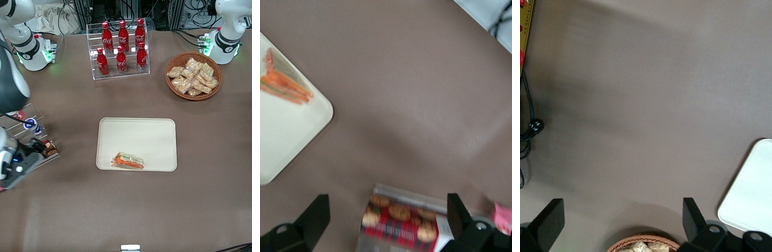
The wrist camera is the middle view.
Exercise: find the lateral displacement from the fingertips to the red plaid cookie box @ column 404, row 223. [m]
Should be 0.011 m to the right.
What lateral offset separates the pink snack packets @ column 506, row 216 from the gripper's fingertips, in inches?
That's 8.8 in to the right.
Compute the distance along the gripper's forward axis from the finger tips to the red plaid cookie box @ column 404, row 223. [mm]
I'd say 204 mm.
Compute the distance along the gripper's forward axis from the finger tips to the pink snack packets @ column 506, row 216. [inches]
About 9.7 in, forward only.
